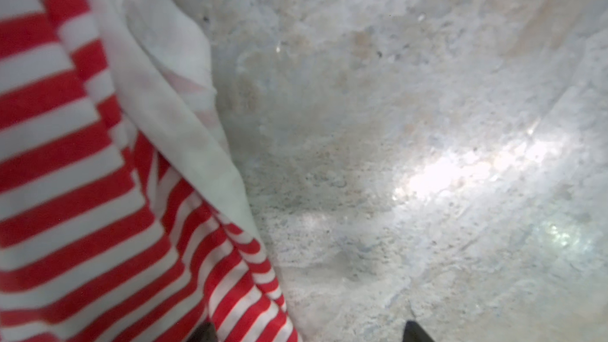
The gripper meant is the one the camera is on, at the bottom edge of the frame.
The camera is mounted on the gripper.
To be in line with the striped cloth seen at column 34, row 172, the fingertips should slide 6 centimetres left.
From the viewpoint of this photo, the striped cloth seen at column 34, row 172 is 6 centimetres away.
